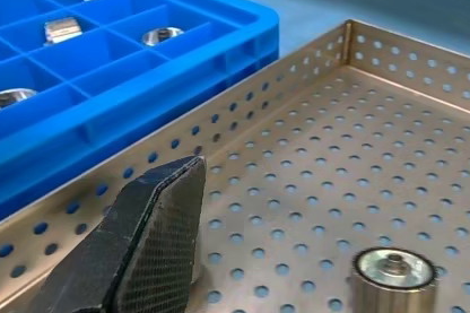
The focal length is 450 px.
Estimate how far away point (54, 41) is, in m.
0.336
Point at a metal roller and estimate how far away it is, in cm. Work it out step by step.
Location: (392, 278)
Opposite edges: (352, 290), (435, 295)
Apparent span = √((435 - 352)² + (295 - 290)²) = 83 px
Actual span ≈ 3.3 cm
Distance = focal length · actual span / apparent span = 450 · 3.3 / 83 = 17.9 cm
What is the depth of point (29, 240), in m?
0.191
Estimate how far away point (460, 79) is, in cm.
31.3
